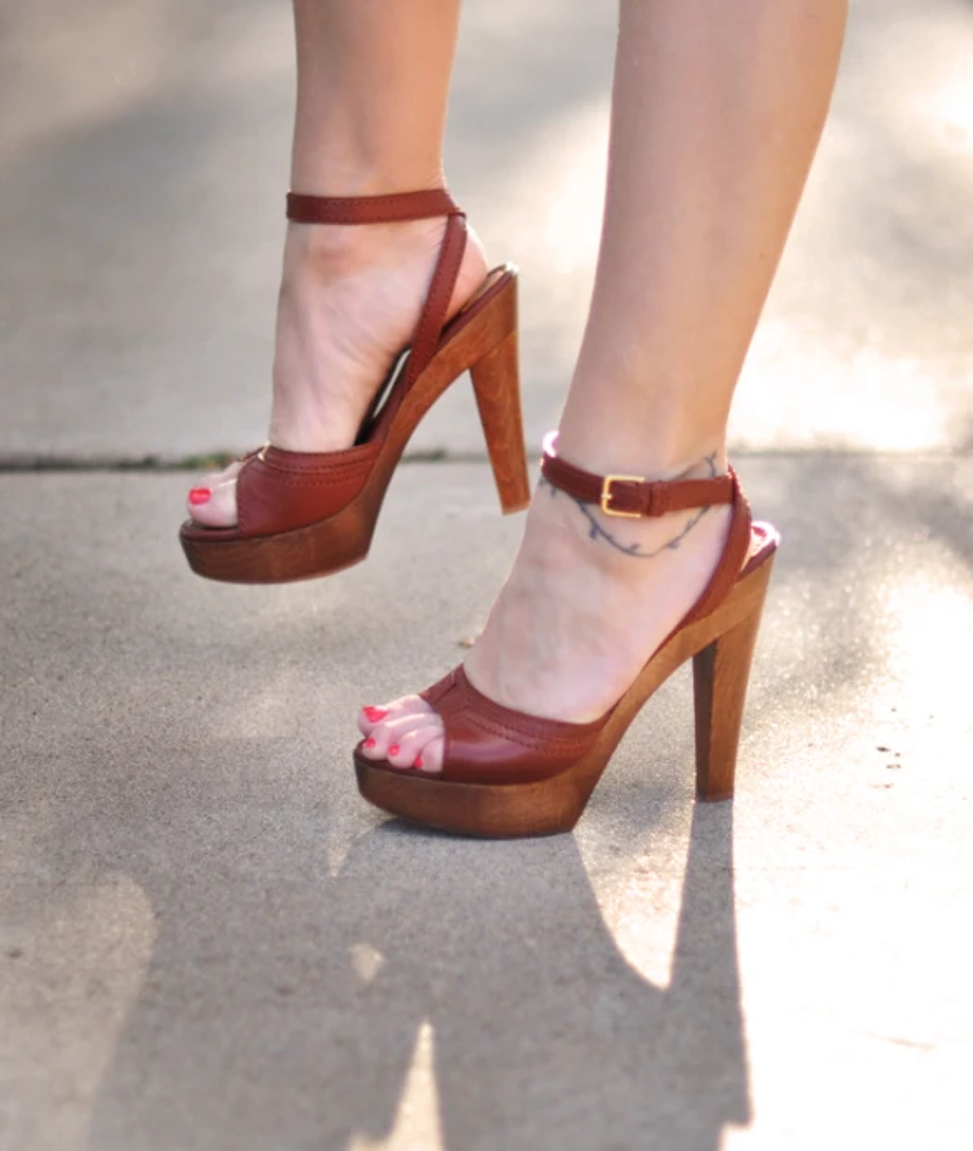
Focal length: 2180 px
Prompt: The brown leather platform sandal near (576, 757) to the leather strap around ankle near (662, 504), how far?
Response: approx. 133 mm

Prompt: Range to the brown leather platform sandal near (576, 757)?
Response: approx. 1073 mm

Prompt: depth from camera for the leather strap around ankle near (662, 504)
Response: approx. 1043 mm

